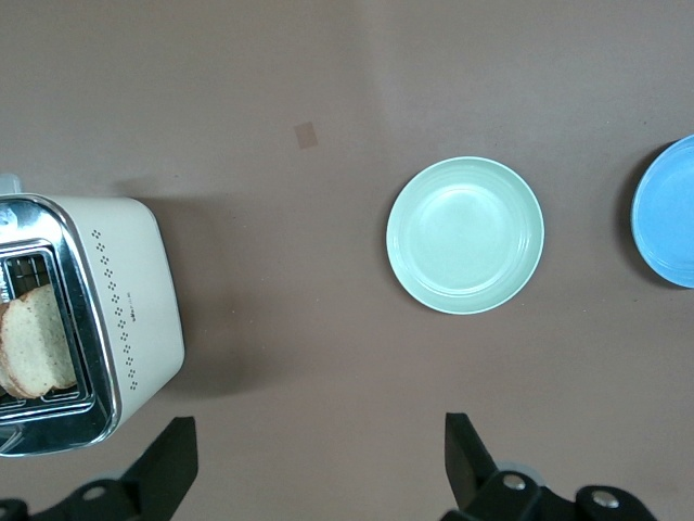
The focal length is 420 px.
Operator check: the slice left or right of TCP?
Left, I think.
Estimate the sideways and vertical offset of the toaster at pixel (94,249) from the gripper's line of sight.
The offset is 23.5 cm left and 5.7 cm up.
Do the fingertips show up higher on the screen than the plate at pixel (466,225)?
No.
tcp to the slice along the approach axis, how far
Something like 21.7 cm.
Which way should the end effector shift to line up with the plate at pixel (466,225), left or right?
From what I can see, right.
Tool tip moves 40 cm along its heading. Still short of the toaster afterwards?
No.
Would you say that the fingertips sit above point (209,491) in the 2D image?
Yes.
